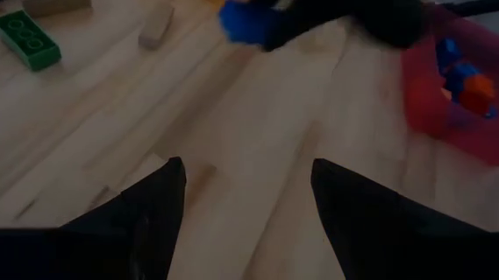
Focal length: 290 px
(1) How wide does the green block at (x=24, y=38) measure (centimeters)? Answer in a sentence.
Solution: The width across the green block at (x=24, y=38) works out to 3.7 cm.
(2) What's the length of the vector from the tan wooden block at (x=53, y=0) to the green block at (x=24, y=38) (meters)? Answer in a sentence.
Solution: The distance separating the tan wooden block at (x=53, y=0) and the green block at (x=24, y=38) is roughly 0.068 m.
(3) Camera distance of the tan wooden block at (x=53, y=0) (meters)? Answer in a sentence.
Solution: The tan wooden block at (x=53, y=0) appears at a camera distance of 0.325 m.
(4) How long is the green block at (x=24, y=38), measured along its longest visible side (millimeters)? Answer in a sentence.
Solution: A ruler laid along the green block at (x=24, y=38) would read about 68 mm.
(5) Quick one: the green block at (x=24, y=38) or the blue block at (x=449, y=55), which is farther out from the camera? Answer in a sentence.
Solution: Of the pair the blue block at (x=449, y=55) and the green block at (x=24, y=38), the one farther out is the blue block.
